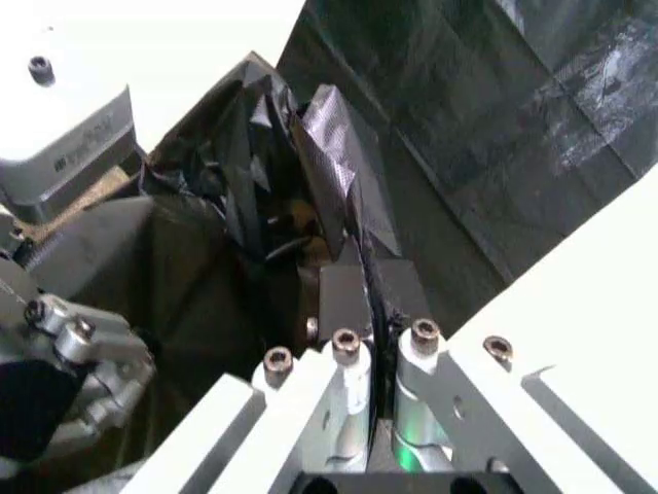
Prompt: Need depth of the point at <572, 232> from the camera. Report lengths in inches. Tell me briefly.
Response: The point at <572, 232> appears at a camera distance of 12.8 inches.

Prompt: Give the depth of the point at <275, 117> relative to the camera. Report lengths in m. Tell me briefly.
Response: The distance from the camera to the point at <275, 117> is 0.184 metres.

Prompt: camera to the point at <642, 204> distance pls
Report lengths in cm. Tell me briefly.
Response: The distance from the camera to the point at <642, 204> is 33.7 centimetres.

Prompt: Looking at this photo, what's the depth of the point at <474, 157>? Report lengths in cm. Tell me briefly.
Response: From the viewpoint of this photo, the point at <474, 157> is 33.2 centimetres away.

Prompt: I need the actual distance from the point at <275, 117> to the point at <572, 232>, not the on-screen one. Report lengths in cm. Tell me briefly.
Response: As the crow flies, the point at <275, 117> to the point at <572, 232> is 30.9 centimetres.

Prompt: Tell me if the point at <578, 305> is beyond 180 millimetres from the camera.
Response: yes

